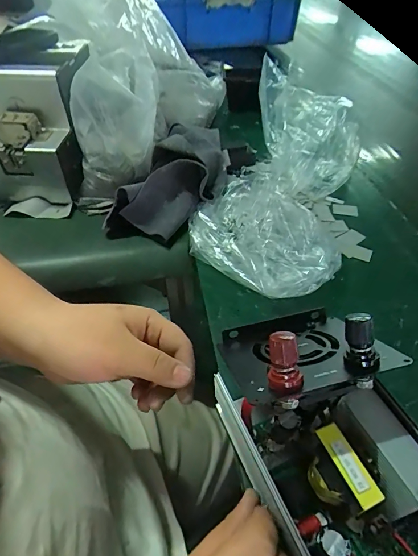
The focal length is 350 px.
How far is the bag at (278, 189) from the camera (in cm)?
44.8
